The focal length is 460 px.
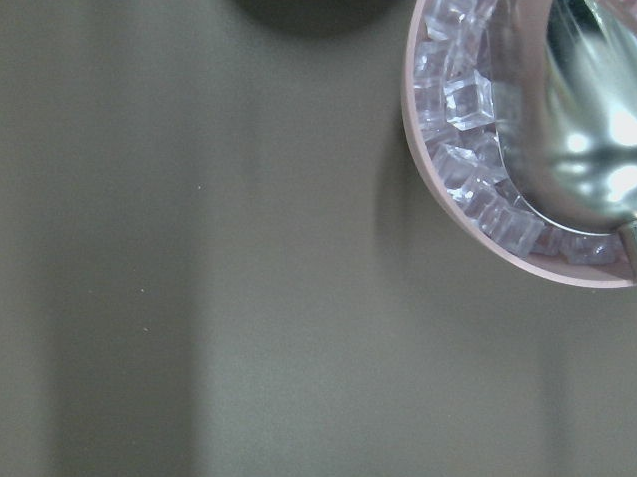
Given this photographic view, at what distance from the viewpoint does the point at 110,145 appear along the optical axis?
294 millimetres

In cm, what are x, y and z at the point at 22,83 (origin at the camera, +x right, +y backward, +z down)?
(-18.5, -28.9, -9.7)

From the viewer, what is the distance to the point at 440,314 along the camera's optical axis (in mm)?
315

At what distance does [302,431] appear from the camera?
0.310 metres

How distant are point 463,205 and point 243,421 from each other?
198 mm

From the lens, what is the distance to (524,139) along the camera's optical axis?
23.5 cm

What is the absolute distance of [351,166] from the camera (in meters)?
0.306

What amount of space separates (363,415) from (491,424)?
0.297 feet

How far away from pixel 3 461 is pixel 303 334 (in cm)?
20.9

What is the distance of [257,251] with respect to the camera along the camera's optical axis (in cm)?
30.4

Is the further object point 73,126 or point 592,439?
point 592,439

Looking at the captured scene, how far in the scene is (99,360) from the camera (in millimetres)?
299

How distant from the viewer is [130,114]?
0.294 metres

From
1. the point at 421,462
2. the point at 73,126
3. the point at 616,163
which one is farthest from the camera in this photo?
the point at 421,462

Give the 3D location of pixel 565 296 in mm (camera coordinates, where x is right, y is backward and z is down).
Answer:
(172, -321, 40)

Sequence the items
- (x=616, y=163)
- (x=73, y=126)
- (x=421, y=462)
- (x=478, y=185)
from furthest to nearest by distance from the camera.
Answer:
1. (x=421, y=462)
2. (x=73, y=126)
3. (x=478, y=185)
4. (x=616, y=163)

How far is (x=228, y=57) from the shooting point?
29.8 centimetres

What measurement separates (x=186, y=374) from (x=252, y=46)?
8.57 inches

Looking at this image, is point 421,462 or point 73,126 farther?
point 421,462

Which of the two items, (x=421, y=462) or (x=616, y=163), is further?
(x=421, y=462)

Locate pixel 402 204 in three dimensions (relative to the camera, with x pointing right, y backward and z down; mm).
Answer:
(56, -310, -23)

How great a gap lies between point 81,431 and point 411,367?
0.723 feet

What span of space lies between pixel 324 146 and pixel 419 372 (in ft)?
0.544
